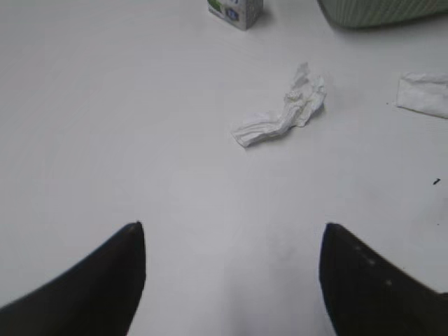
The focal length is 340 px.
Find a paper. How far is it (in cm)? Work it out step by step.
Location: (304, 99)
Edge pixels: (253, 143), (321, 77)
Apparent span = sqrt((321 - 253)^2 + (143 - 77)^2) = 95 px
Real span: about 9.9 cm
Depth = focal length * real span / apparent span = 340 * 9.9 / 95 = 35.4 cm
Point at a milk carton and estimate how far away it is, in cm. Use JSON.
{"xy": [241, 13], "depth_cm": 40.3}
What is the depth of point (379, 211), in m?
0.339
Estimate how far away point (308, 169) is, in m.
0.358
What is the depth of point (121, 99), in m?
0.399
